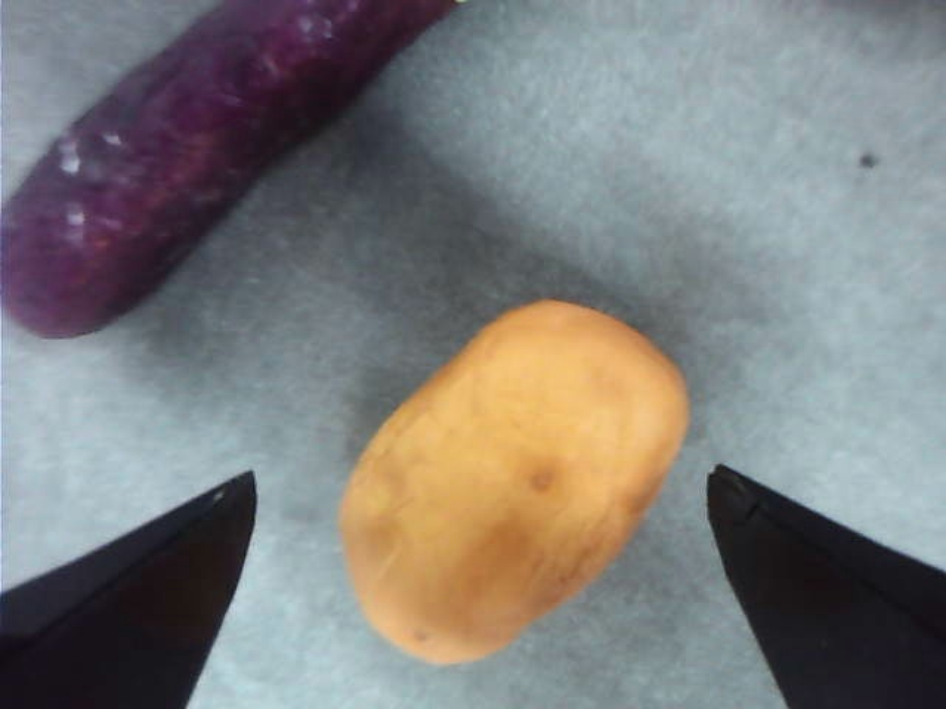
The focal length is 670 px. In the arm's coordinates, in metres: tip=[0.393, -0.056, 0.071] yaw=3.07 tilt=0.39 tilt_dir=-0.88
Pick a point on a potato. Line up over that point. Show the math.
Potato: pixel (518, 476)
Where the gripper would land: (483, 491)
Offset right in the picture ≈ 0.007 m
Offset up in the picture ≈ 0.002 m
Picture right, in the arm's axes = (cos(yaw), sin(yaw)) = (cos(3.07), sin(3.07)) = (-0.997, 0.072)
Picture up, in the arm's axes = (-sin(yaw), cos(yaw)) = (-0.072, -0.997)
Move = offset right × picture right + offset up × picture up = 0.007 × (-0.997, 0.072) + 0.002 × (-0.072, -0.997) = (-0.007, -0.001) m
New position = tip + move = (0.393, -0.056) + (-0.007, -0.001) = (0.386, -0.057) m
Distance to move = √((-0.007)² + (-0.001)²) = 0.007 m
Lined up before moving (within 0.02 m)? 0.007 < 0.02, so yes
